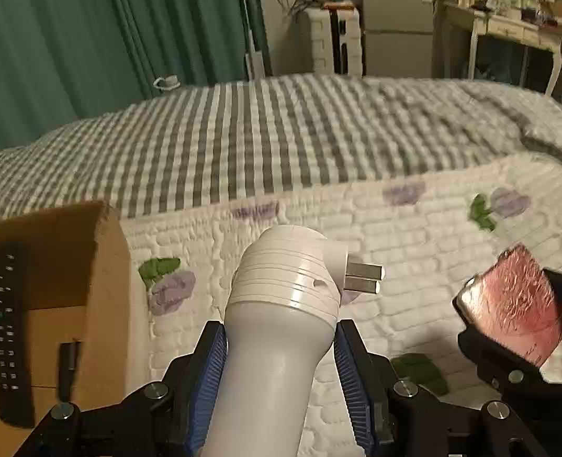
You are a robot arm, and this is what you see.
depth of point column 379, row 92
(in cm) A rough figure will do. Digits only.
41
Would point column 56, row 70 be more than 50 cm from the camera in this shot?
yes
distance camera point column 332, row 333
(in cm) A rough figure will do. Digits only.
11
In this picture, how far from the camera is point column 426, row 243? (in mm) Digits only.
265
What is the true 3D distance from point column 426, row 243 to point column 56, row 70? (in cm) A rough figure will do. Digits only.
160
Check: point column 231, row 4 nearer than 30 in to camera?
no
